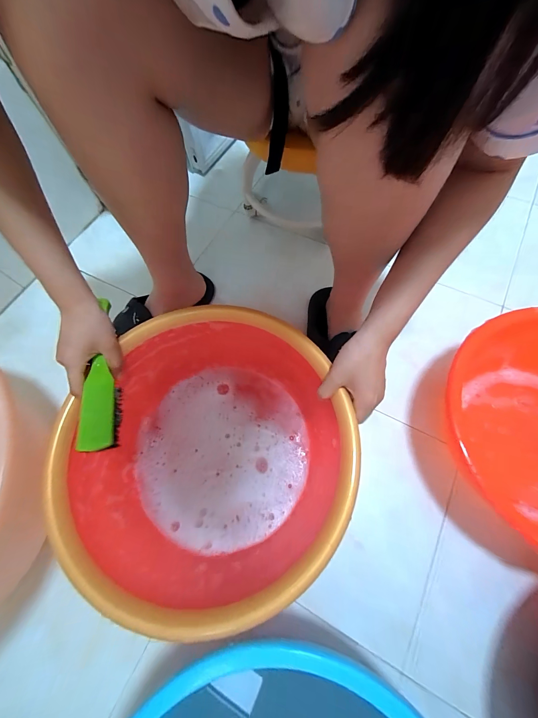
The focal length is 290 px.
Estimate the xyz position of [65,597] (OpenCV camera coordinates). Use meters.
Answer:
(-0.283, 0.332, 0.403)

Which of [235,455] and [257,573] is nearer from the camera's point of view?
[257,573]

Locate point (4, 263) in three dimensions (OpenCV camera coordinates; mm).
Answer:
(-547, -197, 598)

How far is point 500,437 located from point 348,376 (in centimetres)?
32.9

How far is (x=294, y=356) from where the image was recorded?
42.6 cm

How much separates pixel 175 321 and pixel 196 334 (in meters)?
0.043

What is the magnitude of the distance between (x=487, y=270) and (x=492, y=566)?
0.557 meters

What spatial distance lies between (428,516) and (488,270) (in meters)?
0.532

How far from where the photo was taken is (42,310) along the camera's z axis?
2.080 feet

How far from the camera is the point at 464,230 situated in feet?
0.998

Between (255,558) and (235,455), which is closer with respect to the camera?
(255,558)

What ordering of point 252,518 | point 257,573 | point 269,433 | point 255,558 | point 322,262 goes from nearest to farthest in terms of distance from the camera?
point 257,573
point 255,558
point 252,518
point 269,433
point 322,262

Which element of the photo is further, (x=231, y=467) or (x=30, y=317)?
(x=30, y=317)

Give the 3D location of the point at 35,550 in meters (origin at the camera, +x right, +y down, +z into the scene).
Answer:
(-0.325, 0.267, 0.403)

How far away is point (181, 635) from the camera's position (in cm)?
28.0

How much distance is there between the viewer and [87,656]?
0.374m

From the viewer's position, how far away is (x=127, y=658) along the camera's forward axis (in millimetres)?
369

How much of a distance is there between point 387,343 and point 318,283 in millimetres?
302

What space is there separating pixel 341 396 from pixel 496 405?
0.324 meters

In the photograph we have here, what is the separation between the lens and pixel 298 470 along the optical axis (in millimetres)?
446

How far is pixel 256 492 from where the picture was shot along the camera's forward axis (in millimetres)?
437

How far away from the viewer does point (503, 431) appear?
0.482m

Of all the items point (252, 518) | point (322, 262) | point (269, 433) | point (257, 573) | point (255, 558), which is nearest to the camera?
point (257, 573)
